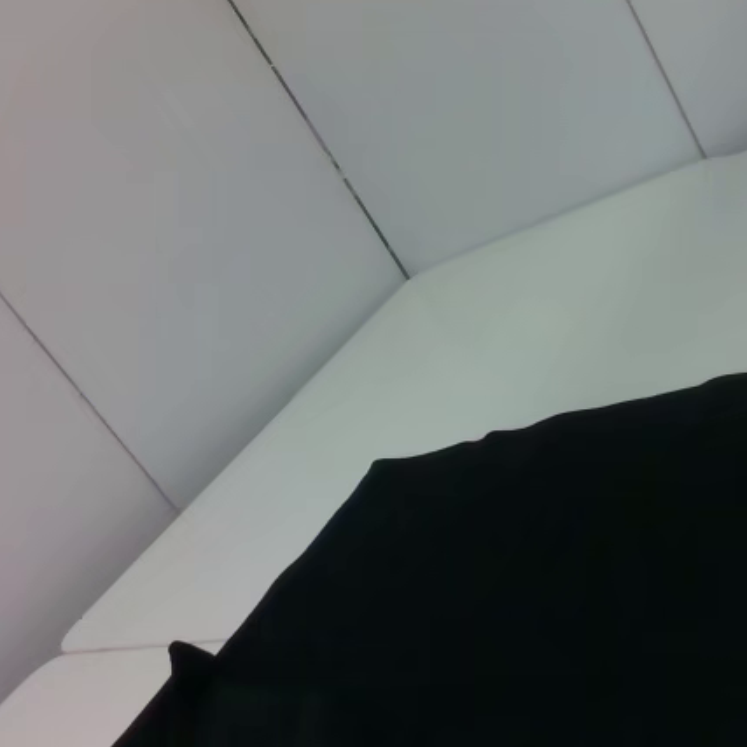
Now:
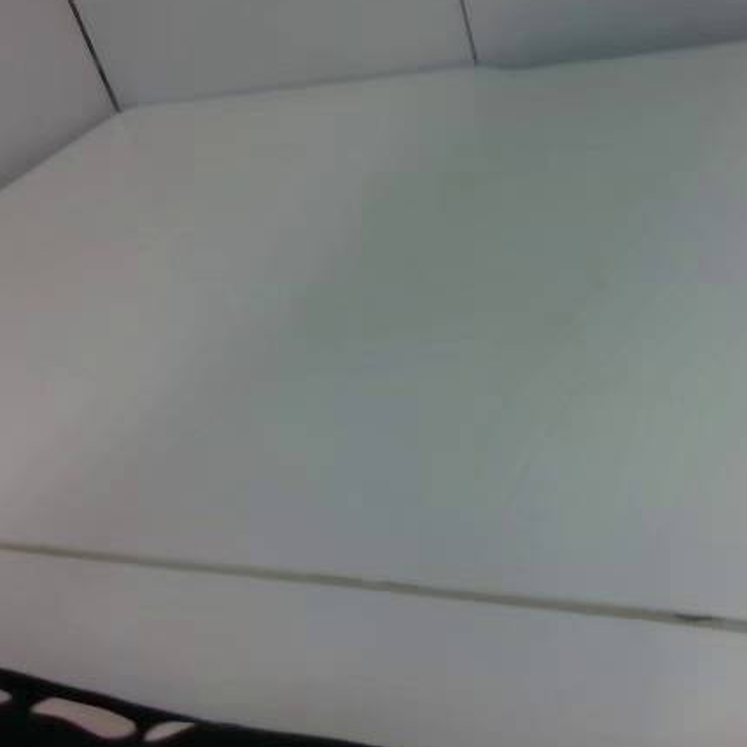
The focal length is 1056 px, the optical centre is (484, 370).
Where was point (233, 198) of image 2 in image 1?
[513, 322]
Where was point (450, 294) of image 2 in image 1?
[711, 356]
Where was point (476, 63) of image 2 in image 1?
[704, 157]
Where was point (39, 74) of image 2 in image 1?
[342, 261]
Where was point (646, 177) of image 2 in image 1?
out of view
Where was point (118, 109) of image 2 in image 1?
[406, 276]
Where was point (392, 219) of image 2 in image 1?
[650, 306]
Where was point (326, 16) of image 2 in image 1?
[563, 152]
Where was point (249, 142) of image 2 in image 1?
[518, 274]
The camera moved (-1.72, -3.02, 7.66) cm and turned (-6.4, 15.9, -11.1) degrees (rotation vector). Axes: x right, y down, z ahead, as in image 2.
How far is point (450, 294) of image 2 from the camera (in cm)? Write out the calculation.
Same point in image 1: (711, 356)
Lens distortion: small
With the camera's turn undone = (711, 356) rotated by (6.4, -15.9, 11.1) degrees = (426, 254)
Shift in y = 254 − 294 = -40 px
Pixels from centre = 254 − 370 = -116 px
Depth = (focal length × move down − pixels from centre × move ahead) / shift = (1056 × (-3.02) − (-116) × 7.66) / (-40) = (-3189.12 − (-888.56)) / (-40) = -2300.56 / (-40) = 57.5 cm
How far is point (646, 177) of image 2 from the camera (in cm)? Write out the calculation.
Same point in image 1: out of view, so can't triangulate
Depth by eye ≈ 64.7 cm
